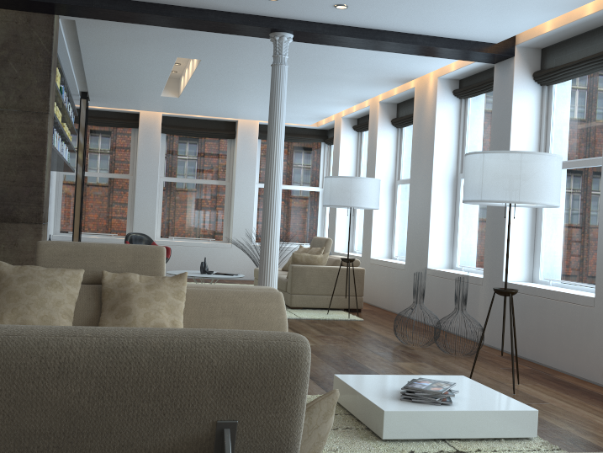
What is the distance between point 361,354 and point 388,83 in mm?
4274

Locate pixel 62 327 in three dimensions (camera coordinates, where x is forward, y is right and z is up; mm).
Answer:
(1221, -394, -167)

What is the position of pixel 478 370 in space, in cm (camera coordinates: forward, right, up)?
(625, 147, -119)

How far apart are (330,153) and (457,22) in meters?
8.11

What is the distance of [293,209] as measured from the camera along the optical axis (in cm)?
1461

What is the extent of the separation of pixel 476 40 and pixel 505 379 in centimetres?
329

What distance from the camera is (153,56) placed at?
8.73 metres

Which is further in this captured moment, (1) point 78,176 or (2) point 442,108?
(1) point 78,176

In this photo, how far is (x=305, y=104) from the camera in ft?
38.4

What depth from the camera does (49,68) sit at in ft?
22.0

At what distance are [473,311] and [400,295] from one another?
2.03 metres

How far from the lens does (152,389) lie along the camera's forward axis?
4.00 ft

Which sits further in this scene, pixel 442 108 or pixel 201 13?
pixel 442 108

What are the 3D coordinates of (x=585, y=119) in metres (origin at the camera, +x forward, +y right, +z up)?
(6.85, 2.59, 0.98)

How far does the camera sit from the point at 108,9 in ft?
21.1

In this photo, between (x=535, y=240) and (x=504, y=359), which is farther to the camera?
(x=535, y=240)

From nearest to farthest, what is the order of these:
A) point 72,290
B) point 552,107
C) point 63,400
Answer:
point 63,400
point 72,290
point 552,107

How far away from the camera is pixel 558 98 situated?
727 cm

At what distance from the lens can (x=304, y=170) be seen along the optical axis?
14.7 meters

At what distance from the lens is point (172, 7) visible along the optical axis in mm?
6550

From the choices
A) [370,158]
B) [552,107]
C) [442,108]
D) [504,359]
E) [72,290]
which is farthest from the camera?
[370,158]

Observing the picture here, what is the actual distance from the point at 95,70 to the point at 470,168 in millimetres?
6034

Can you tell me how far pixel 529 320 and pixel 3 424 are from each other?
20.6ft
